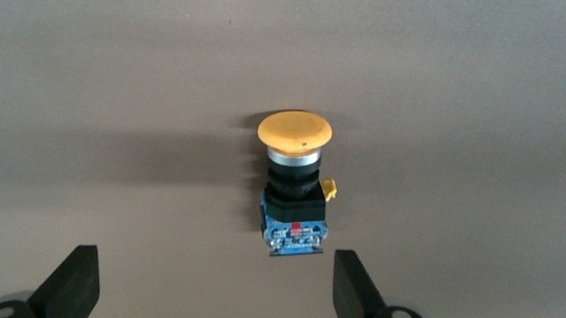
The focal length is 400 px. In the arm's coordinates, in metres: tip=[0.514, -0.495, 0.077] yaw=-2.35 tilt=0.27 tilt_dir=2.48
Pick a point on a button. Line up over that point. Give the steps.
Button: pixel (295, 178)
Spot straight below the gripper: (220, 174)
Gap right in the picture ~ 0.041 m
Gap up in the picture ~ 0.012 m
Picture right, in the arm's axes = (cos(yaw), sin(yaw)) = (cos(-2.35), sin(-2.35)) = (-0.703, -0.711)
Picture up, in the arm's axes = (-sin(yaw), cos(yaw)) = (0.711, -0.703)
Move = gap right * picture right + gap up * picture up = 0.041 * (-0.703, -0.711) + 0.012 * (0.711, -0.703) = (-0.020, -0.038) m
Goal = tip + move = (0.514, -0.495) + (-0.020, -0.038) = (0.494, -0.533) m
Distance to move = sqrt((-0.020)**2 + (-0.038)**2) = 0.043 m
Lined up to begin with (within 0.02 m)? 0.043 >= 0.02, so no
